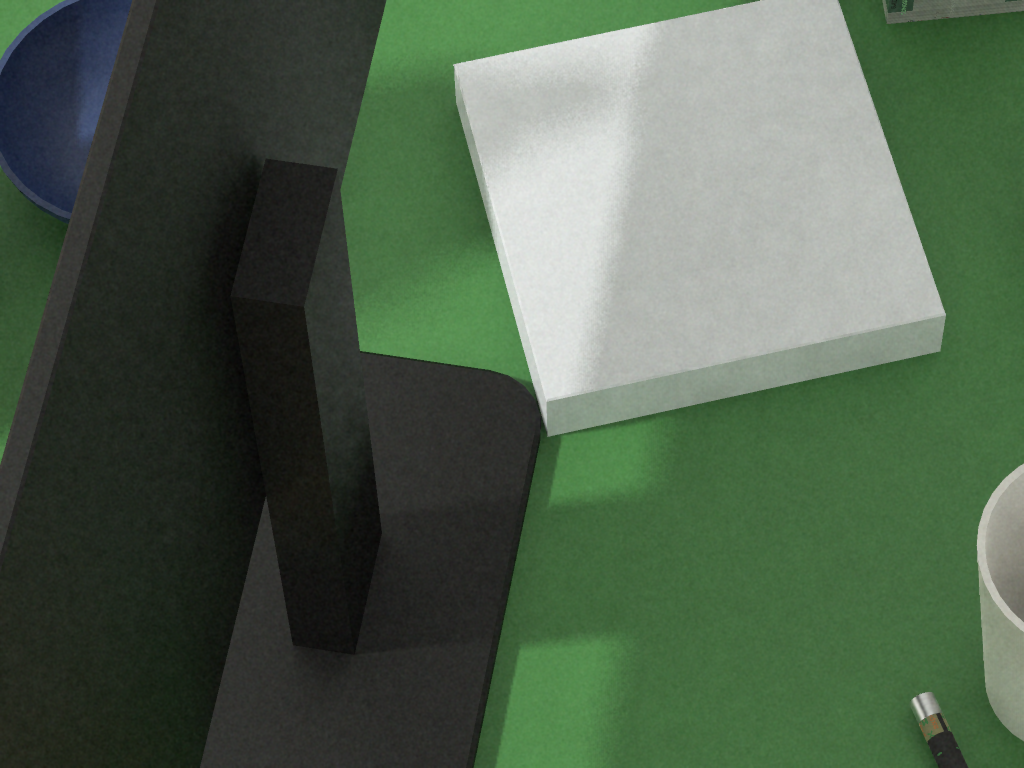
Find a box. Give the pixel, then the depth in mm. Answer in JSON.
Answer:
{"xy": [695, 211], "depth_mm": 1512}

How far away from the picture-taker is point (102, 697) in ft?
3.63

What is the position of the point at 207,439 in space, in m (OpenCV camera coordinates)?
(-0.101, 0.018, 1.212)

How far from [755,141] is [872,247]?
0.231ft

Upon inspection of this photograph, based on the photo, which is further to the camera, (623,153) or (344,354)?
(623,153)

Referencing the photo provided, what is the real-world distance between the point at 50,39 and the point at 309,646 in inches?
12.09

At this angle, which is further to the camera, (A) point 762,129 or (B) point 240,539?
(A) point 762,129

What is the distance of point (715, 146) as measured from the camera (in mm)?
1528

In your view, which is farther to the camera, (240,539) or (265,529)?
(265,529)

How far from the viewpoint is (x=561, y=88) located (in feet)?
5.07

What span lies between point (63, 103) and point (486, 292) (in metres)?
0.21

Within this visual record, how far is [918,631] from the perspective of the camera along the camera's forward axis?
57.06 inches

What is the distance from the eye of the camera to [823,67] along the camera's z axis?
5.072 ft

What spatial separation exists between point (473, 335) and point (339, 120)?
17.0 cm

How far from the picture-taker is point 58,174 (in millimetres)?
1558

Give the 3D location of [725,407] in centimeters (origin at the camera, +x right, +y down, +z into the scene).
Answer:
(8.8, 1.0, 150.2)

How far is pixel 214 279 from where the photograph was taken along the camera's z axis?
118.4 cm

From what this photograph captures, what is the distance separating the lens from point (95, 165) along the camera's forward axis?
1.02 metres
